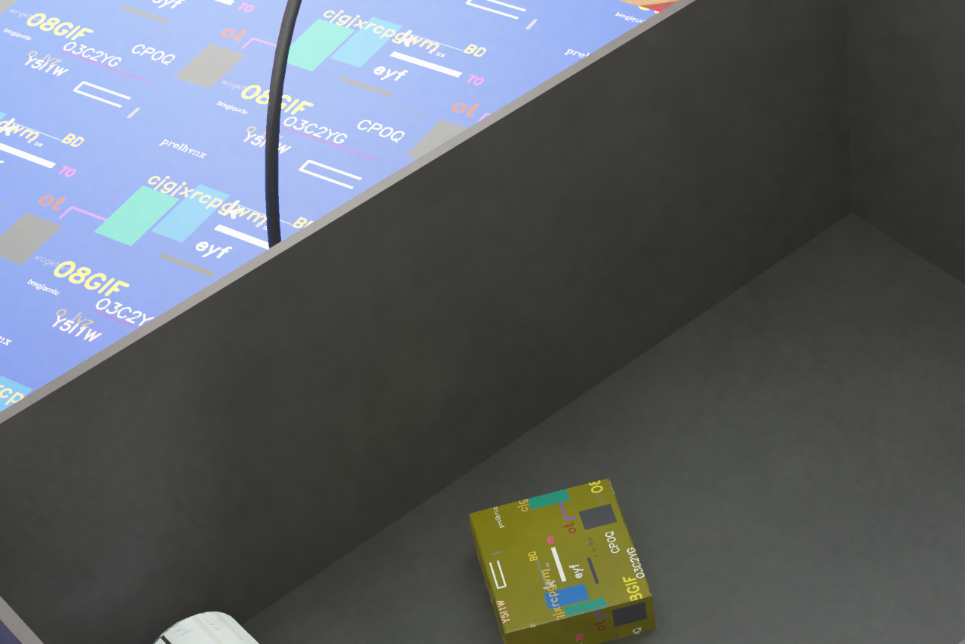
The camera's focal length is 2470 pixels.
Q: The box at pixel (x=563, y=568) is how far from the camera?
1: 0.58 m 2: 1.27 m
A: 2: 1.27 m
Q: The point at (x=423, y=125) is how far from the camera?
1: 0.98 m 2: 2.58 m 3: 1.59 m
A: 3: 1.59 m
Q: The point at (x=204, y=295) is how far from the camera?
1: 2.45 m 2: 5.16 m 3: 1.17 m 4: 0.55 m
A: 3: 1.17 m
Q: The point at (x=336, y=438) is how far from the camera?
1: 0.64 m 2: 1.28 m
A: 2: 1.28 m
